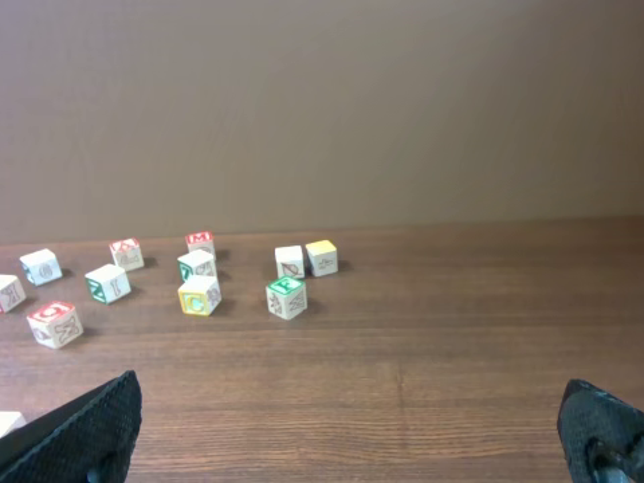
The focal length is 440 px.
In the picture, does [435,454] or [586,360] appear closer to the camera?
[435,454]

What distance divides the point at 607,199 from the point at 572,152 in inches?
3.86

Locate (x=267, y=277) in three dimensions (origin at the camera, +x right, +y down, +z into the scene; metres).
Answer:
(-0.063, 0.042, 0.521)

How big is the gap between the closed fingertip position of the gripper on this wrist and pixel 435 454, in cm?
23.3

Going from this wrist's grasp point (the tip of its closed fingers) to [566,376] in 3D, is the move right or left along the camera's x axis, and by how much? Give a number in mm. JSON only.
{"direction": "right", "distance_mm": 195}

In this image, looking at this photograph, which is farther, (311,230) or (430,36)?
(311,230)

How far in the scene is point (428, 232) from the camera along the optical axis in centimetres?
60.3

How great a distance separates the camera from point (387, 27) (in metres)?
0.523

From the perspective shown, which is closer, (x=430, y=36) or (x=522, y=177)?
(x=430, y=36)

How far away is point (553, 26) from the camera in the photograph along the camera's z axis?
1.700 ft

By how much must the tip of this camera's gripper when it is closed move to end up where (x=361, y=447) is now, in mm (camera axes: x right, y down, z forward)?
(22, 108, 204)

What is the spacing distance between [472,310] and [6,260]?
601 millimetres

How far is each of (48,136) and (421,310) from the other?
0.525 meters

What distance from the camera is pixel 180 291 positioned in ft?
1.485

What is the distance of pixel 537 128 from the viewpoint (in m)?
0.571

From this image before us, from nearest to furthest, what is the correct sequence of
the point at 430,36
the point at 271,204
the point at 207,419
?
the point at 207,419 → the point at 430,36 → the point at 271,204

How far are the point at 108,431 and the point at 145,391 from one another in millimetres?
309

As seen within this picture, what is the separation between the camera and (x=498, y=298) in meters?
0.448

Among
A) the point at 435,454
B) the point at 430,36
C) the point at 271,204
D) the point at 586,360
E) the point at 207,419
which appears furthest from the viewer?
the point at 271,204

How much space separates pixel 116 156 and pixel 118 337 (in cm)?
27.6

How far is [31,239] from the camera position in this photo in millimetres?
654

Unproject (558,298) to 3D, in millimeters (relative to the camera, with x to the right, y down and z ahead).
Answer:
(250, 60, 441)

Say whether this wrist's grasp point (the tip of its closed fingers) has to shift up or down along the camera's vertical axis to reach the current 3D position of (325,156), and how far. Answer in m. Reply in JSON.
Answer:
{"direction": "up", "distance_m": 0.151}

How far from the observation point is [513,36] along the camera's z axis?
20.64 inches

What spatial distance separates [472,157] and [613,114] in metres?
0.197

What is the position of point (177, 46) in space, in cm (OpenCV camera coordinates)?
(-17.4, -23.7, 53.7)

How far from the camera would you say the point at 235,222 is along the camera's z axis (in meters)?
0.637
